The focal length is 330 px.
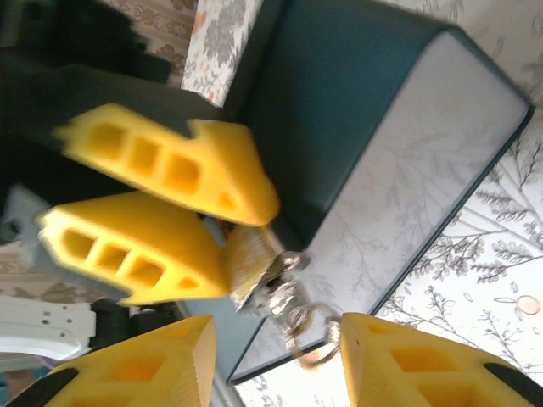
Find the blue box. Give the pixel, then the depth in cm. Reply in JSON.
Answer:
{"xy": [356, 144], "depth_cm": 9.6}

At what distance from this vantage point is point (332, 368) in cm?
25.9

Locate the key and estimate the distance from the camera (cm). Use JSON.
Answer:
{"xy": [284, 275], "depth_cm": 10.6}

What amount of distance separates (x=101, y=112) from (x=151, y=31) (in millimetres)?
710

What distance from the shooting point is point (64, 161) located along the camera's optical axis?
4.84 inches

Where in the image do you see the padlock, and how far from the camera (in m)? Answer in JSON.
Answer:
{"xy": [246, 254], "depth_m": 0.110}

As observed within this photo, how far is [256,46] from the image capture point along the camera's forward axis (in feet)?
0.412

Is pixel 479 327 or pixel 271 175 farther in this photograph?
pixel 479 327

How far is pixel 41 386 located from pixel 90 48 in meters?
0.106

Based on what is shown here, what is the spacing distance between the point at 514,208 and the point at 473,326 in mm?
67

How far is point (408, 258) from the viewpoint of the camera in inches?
8.24

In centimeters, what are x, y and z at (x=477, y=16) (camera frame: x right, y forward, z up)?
(12.2, 19.6, 11.2)

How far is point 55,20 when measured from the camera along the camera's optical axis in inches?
4.17

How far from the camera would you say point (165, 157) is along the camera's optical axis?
0.098m

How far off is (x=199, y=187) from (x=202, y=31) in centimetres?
59.8

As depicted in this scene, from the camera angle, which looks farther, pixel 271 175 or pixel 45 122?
pixel 271 175

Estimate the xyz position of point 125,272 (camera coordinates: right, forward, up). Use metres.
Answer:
(-0.050, 0.111, -0.023)

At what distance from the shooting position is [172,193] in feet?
0.332

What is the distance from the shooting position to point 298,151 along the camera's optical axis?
0.111 metres

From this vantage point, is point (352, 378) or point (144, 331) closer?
point (352, 378)
